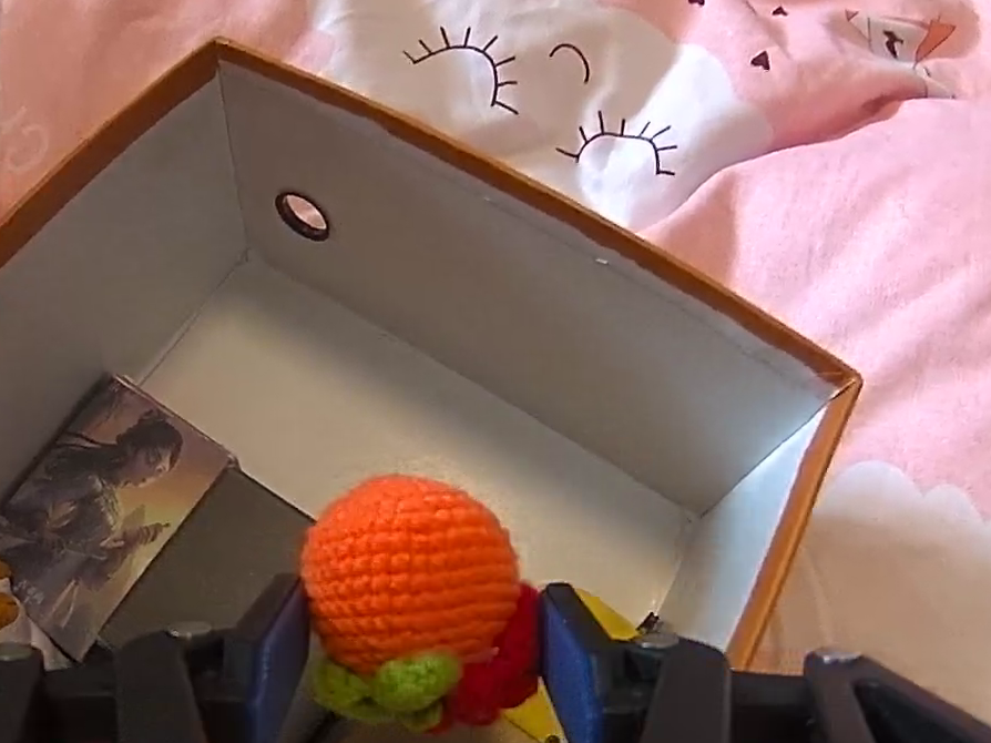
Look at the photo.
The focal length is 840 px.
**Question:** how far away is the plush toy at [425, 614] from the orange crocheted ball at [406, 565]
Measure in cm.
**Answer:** 0.8 cm.

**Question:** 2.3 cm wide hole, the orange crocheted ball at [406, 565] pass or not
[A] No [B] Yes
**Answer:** [A] No

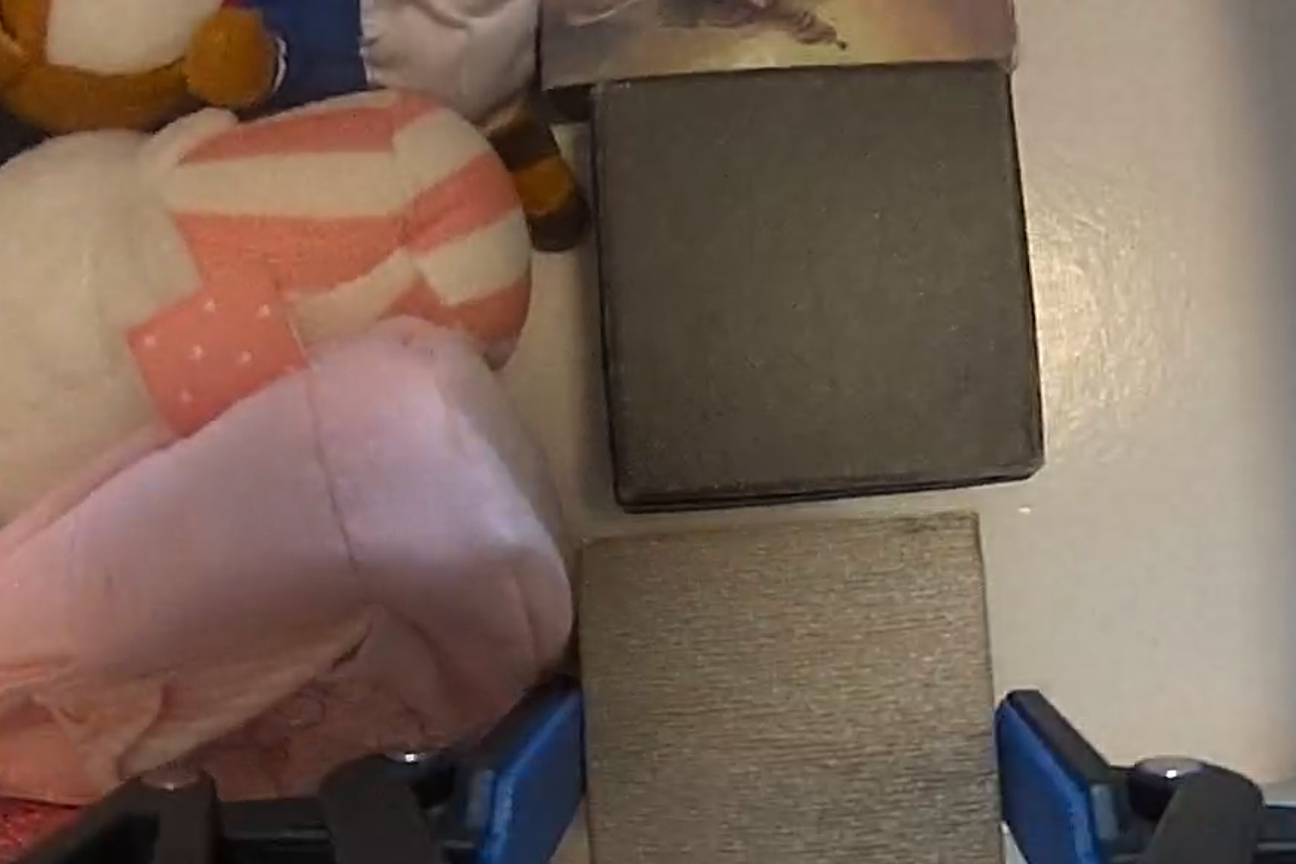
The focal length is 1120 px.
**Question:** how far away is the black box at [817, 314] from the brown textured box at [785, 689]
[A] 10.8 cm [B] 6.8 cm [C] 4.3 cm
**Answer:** [B] 6.8 cm

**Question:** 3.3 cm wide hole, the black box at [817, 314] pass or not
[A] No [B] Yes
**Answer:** [A] No

